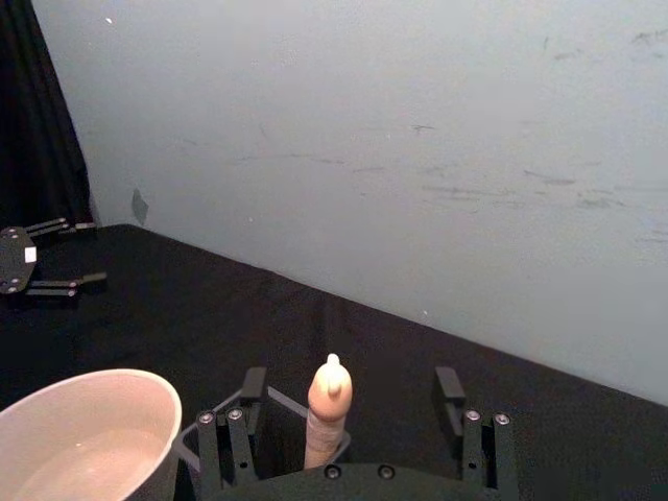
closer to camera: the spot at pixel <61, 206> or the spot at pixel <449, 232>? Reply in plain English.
The spot at pixel <449, 232> is the nearer one.
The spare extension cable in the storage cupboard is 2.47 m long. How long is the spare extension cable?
The spare extension cable is 2.47 m long.
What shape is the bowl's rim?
Round
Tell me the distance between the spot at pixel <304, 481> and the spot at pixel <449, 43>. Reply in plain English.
That's roughly 14.7in.
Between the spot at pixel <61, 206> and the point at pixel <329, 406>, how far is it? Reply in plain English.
My estimate is 38.0in.
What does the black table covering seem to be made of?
Fabric
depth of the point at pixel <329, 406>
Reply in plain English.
Approximately 6.0in.
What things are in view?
Bowl, tan-topped object, grippers, black cloth, wall
